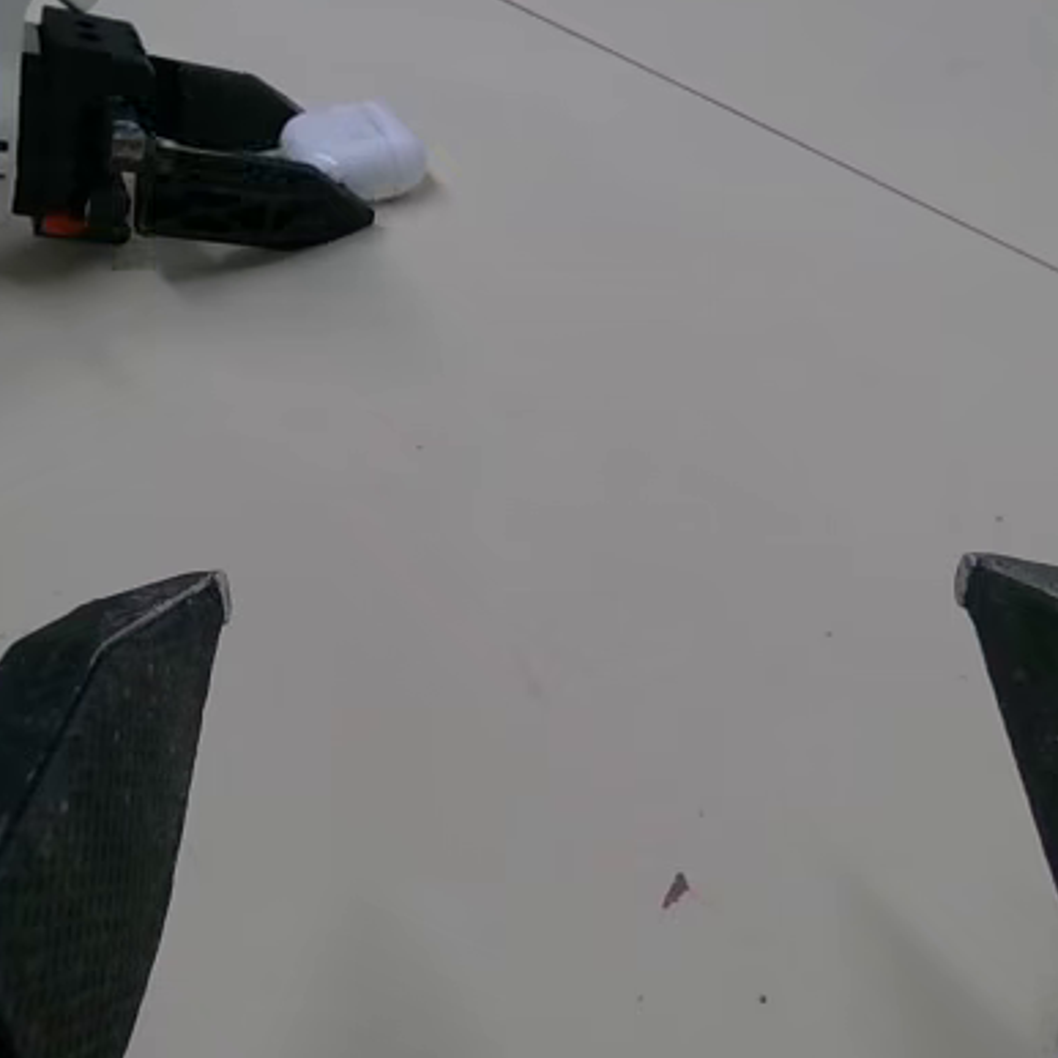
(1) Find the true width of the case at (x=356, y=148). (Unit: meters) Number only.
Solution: 0.048
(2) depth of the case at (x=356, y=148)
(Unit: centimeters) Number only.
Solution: 35.1
